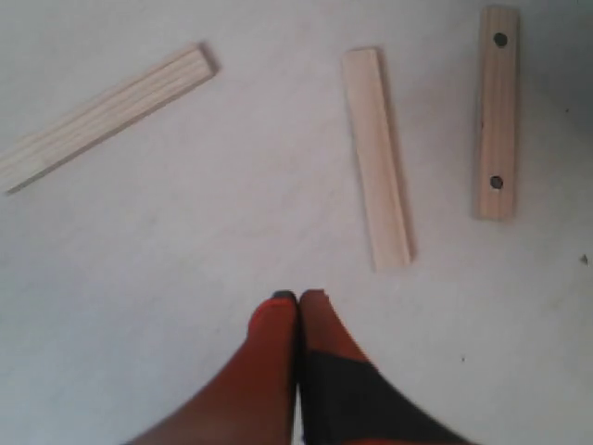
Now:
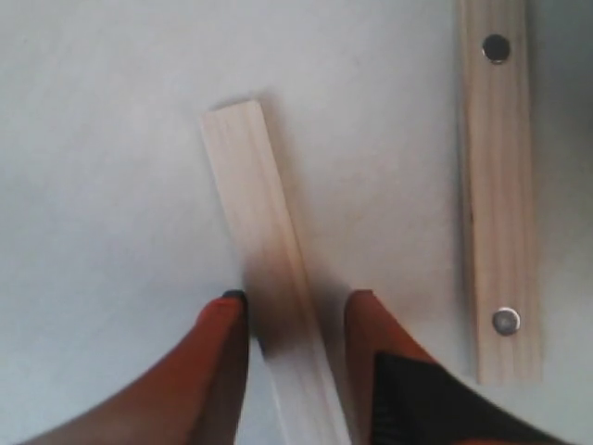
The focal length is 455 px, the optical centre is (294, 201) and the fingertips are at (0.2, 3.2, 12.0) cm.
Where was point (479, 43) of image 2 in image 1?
[491, 36]
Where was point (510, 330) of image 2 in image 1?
[498, 186]
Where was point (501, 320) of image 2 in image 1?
[495, 180]
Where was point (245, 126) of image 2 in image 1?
[366, 64]
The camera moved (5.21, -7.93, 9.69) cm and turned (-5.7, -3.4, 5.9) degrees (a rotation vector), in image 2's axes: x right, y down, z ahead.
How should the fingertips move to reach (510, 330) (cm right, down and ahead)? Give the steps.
Same point in image 1: (498, 186)
Lens distortion: small
Without the rotation = (498, 186) rotated by (5.7, 3.4, -5.9) degrees = (529, 116)
Parallax in y = 116 - 330 = -214 px
Pixels from centre = 116 - 201 = -85 px
Depth = (focal length * move down - pixels from centre * move ahead) / parallax = (455 * (-7.93) - (-85) * 9.69) / (-214) = (-3608.15 - (-823.65)) / (-214) = -2784.5 / (-214) = 13.0 cm
Right of the camera = (x - centre x) * depth / focal length = (510 - 294) * 13.0 / 455 = 6.2 cm
Down from the camera = (y - centre y) * depth / focal length = (330 - 201) * 13.0 / 455 = 3.7 cm
From the fingertips = (right, down, depth) - fingertips = (6.2, 3.7, 13.0) - (0.2, 3.2, 12.0) = (6.0, 0.5, 1.0) cm
If I closed now, would that point be between the fingertips? no
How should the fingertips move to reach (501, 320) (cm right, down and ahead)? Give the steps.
Same point in image 1: (495, 180)
Lens distortion: small
Without the rotation = (495, 180) rotated by (5.7, 3.4, -5.9) degrees = (525, 110)
Parallax in y = 110 - 320 = -210 px
Pixels from centre = 110 - 201 = -91 px
Depth = (focal length * move down - pixels from centre * move ahead) / parallax = (455 * (-7.93) - (-91) * 9.69) / (-210) = (-3608.15 - (-881.79)) / (-210) = -2726.36 / (-210) = 13.0 cm
Right of the camera ≈ 5.8 cm
Down from the camera ≈ 3.3 cm
From the fingertips = (right, down, depth) - fingertips = (5.8, 3.3, 13.0) - (0.2, 3.2, 12.0) = (5.6, 0.1, 1.0) cm
If I closed now, would that point be between the fingertips? no
